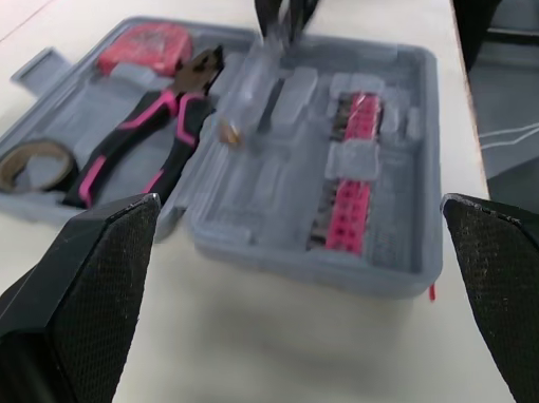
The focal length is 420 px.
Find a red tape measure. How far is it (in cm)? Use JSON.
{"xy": [146, 44], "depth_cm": 31.1}
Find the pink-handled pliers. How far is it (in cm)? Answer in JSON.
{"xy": [188, 120], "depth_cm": 25.4}
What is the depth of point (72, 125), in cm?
26.3
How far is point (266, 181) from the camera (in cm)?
22.7
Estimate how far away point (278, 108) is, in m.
0.263
